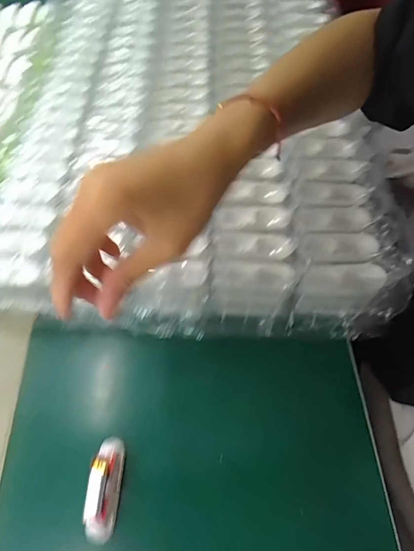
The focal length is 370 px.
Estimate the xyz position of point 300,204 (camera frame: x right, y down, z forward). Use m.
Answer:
(0.089, -0.069, 0.365)

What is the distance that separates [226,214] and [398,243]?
0.478 ft

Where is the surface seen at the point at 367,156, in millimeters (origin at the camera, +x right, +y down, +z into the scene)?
(159, -119, 383)

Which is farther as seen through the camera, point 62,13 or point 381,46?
point 62,13

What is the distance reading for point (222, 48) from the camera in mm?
480

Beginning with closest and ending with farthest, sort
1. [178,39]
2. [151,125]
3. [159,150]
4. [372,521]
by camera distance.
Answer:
[159,150], [372,521], [151,125], [178,39]

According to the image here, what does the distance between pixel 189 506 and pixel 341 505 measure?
0.114 metres

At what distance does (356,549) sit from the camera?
0.279 m

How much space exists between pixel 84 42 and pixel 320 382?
540 millimetres

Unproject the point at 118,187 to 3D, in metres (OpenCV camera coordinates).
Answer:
(-0.046, -0.047, 0.190)

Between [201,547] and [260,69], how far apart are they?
0.499 metres

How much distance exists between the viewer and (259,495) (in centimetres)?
29.8

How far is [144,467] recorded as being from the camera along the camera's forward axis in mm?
305

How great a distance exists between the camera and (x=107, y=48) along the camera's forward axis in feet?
1.646

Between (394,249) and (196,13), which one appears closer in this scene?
(394,249)

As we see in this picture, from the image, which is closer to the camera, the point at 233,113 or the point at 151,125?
the point at 233,113

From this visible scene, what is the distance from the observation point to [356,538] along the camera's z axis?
0.283 m

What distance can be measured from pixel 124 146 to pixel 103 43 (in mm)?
225

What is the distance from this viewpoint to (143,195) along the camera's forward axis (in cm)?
19.5

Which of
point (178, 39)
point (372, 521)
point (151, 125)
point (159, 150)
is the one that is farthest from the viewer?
point (178, 39)

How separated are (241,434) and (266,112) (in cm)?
25.1

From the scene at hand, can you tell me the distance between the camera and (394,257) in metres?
0.317

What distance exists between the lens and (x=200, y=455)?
311 mm
